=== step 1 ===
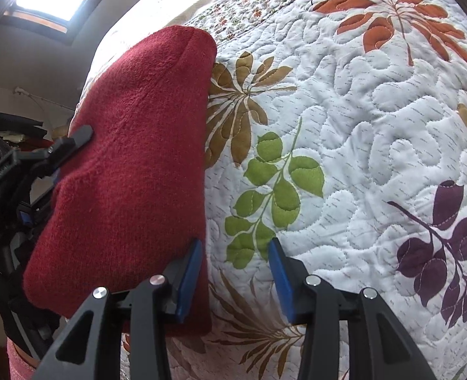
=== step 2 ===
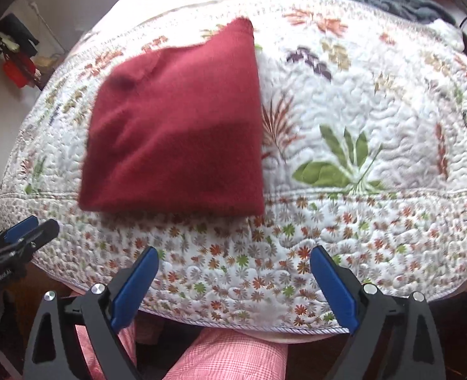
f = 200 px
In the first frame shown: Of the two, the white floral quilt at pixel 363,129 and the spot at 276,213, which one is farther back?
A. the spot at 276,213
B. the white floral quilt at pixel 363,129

A. the spot at 276,213

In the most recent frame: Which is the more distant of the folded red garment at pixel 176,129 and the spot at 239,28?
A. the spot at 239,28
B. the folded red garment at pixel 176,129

A. the spot at 239,28

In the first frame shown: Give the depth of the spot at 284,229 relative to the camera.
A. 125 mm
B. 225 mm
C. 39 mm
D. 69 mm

A. 125 mm

